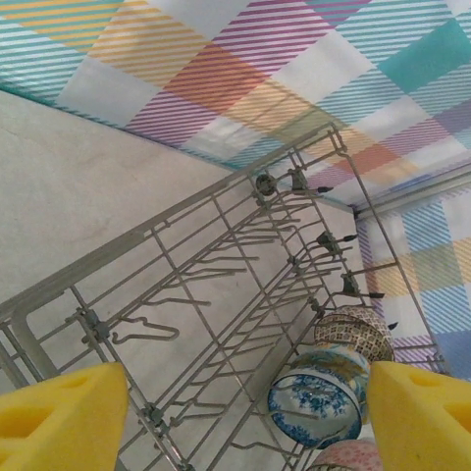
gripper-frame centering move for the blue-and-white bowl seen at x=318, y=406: right: 86 mm, then down: 298 mm
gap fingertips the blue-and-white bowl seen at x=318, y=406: 394 mm
